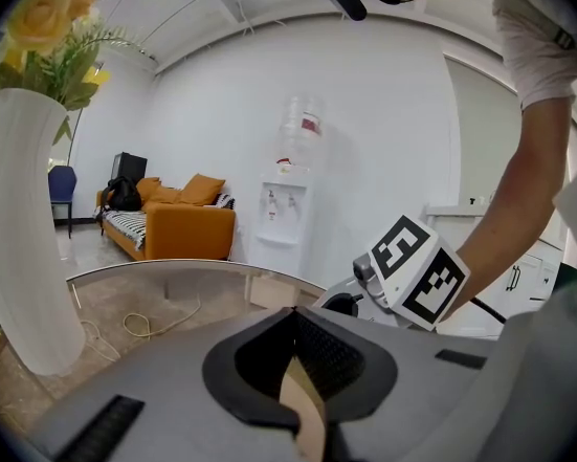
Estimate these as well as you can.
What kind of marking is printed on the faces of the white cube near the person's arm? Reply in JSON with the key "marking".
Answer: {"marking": "black and white square fiducial marker"}
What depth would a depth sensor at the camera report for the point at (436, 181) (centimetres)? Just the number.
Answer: 80.3
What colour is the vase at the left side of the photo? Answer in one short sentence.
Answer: The vase is white.
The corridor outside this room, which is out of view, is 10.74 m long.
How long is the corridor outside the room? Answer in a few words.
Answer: 10.74 m long
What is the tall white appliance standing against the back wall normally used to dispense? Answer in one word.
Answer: Water
